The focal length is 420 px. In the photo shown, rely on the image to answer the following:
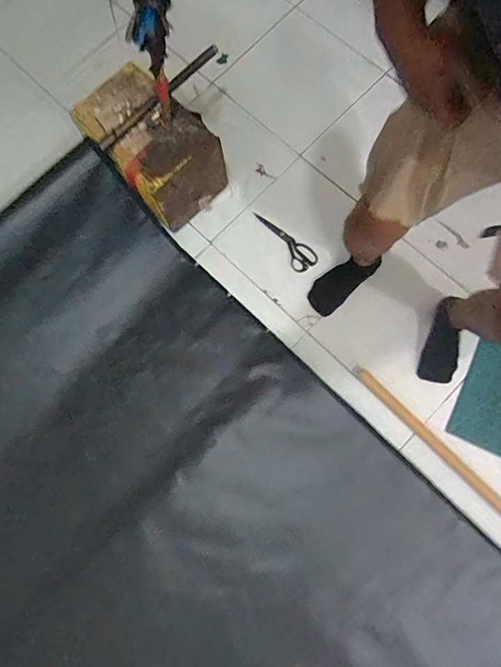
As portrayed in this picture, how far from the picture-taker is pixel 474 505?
3.602ft

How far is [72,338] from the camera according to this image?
45.09 inches

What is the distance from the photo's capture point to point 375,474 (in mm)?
1126

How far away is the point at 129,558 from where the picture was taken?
3.617 ft

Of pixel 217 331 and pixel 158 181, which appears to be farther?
pixel 217 331

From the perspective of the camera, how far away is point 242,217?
128.1 cm

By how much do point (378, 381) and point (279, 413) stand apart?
29.0 cm

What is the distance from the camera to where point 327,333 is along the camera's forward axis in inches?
46.57

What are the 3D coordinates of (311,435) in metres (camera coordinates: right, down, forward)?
(0.168, 0.284, 1.157)

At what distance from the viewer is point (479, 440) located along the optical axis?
111.7 centimetres

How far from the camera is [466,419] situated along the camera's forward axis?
112.2 centimetres

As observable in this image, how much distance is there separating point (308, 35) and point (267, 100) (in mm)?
281

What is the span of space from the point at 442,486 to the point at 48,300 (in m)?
1.17

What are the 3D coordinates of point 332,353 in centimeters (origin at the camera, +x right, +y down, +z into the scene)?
(23.2, 5.6, 117.6)

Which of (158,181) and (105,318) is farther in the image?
(105,318)

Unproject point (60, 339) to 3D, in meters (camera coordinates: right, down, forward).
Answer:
(-0.515, 0.016, 1.137)

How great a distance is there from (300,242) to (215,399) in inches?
20.74

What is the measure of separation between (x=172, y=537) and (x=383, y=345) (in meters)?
0.78

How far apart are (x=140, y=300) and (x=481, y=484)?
1058 millimetres

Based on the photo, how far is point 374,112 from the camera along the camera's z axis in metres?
1.28
